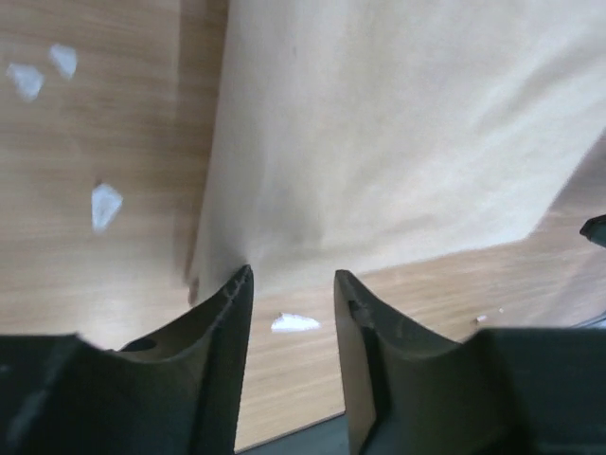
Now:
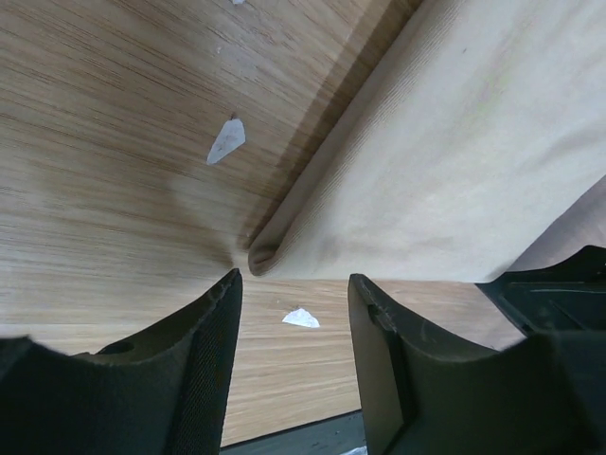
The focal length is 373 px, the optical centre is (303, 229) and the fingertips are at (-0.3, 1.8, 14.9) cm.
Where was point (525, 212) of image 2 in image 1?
[529, 161]
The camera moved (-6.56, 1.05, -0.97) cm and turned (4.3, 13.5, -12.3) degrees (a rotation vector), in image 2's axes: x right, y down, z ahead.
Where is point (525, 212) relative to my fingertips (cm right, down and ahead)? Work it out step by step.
Same point in image 1: (529, 161)
Lens distortion: small
Without the rotation = (529, 161) rotated by (-4.3, -13.5, 12.3) degrees = (427, 230)
Disparity in x = 427 - 525 = -98 px
Pixels from centre = 427 - 303 = 124 px
Depth = (focal length · move right - pixels from centre · move ahead) / disparity = (373 · (-6.56) - 124 · (-0.97)) / (-98) = (-2446.88 - (-120.28)) / (-98) = -2326.6 / (-98) = 23.7 cm
Right of the camera = (x - centre x) · depth / focal length = (525 - 303) · 23.7 / 373 = 14.1 cm
Down from the camera = (y - centre y) · depth / focal length = (212 - 229) · 23.7 / 373 = -1.1 cm
From the fingertips = (right, down, depth) - fingertips = (14.1, -1.1, 23.7) - (-0.3, 1.8, 14.9) = (14.4, -2.9, 8.8) cm
Between the fingers? no
